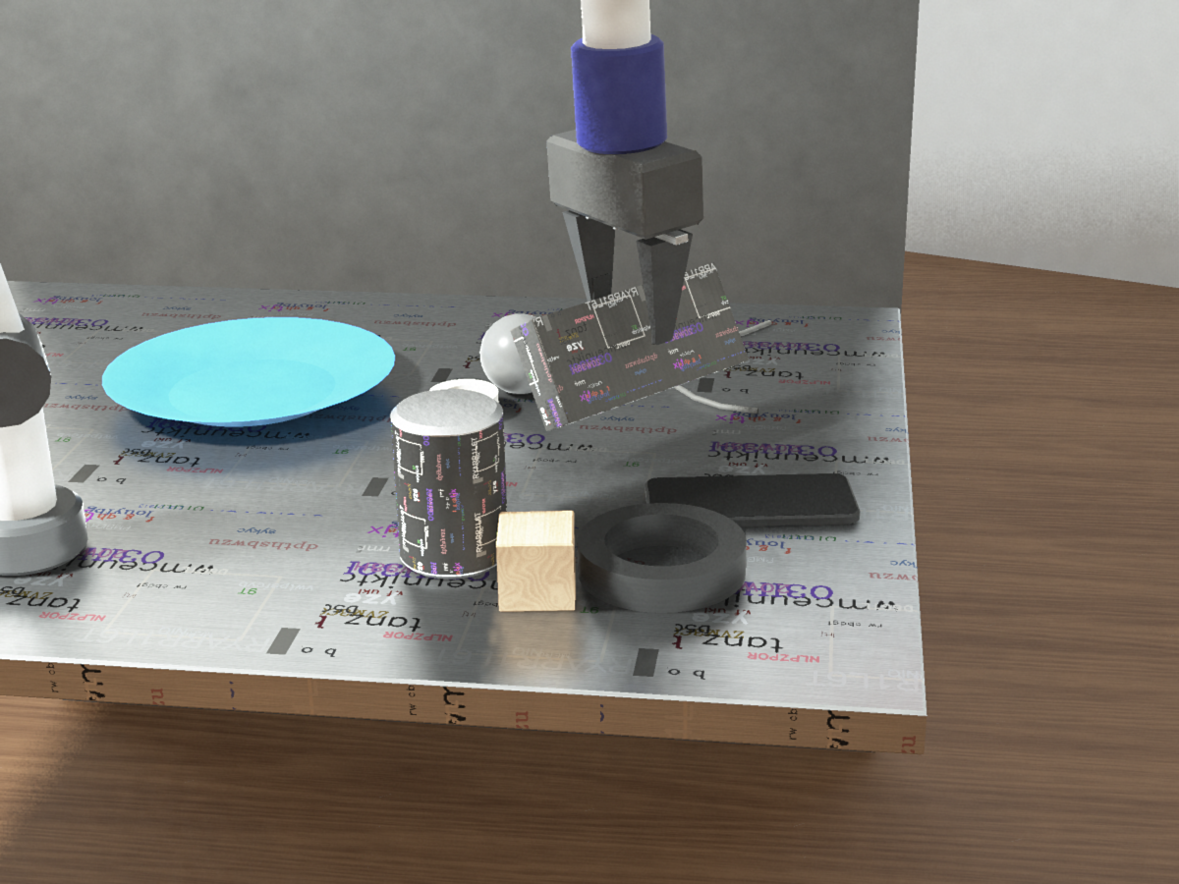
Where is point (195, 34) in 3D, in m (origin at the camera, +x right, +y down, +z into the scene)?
(-0.419, -0.433, 1.844)

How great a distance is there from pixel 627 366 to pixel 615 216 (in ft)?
0.390

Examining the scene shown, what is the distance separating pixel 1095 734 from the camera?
2.110 meters

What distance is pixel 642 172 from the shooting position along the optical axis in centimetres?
119.6

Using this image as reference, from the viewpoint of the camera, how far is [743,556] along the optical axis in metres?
1.133

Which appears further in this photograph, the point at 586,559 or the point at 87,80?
the point at 87,80

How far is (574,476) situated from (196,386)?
0.371 meters

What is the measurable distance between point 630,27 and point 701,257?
682 mm

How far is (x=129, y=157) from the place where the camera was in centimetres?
191.0

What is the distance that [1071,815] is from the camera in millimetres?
1960

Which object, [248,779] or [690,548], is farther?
[248,779]

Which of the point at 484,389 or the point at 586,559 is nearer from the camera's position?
the point at 586,559

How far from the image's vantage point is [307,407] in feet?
4.672

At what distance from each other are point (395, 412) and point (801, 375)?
1.520ft

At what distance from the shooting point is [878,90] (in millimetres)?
1767

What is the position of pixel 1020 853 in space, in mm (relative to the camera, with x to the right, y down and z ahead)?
(472, 450, 1899)

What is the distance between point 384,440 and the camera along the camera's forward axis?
4.490 ft
